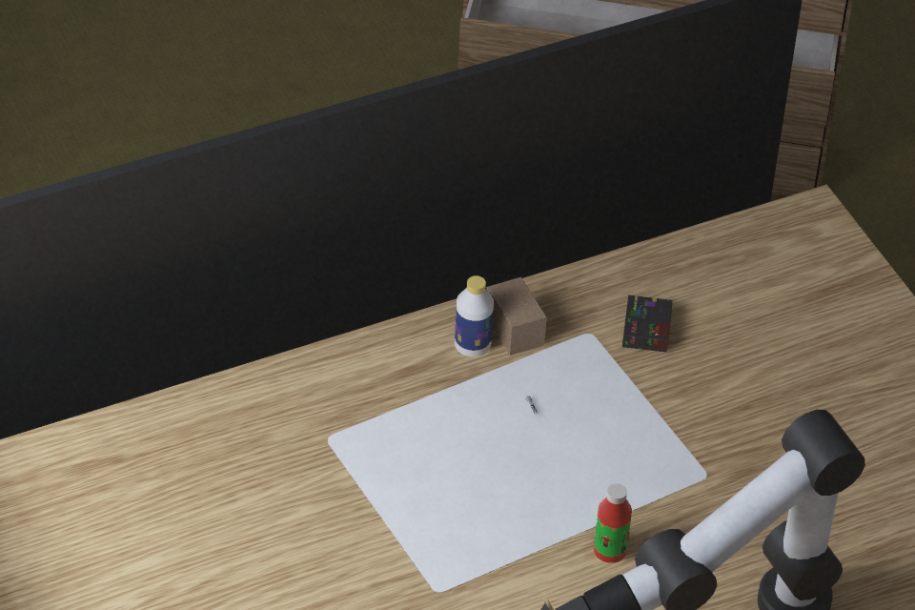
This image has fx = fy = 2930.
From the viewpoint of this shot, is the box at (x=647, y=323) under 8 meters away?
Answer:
yes
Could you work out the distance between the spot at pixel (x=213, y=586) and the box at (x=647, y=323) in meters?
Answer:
My estimate is 0.88 meters.
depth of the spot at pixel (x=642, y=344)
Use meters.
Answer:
The spot at pixel (x=642, y=344) sits about 4.82 meters away.
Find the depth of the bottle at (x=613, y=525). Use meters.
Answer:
About 4.44 meters from the camera.
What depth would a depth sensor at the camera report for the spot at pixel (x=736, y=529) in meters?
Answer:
4.19 meters from the camera.
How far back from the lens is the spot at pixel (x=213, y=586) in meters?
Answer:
The spot at pixel (x=213, y=586) sits about 4.45 meters away.
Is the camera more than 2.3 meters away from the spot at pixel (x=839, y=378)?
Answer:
yes
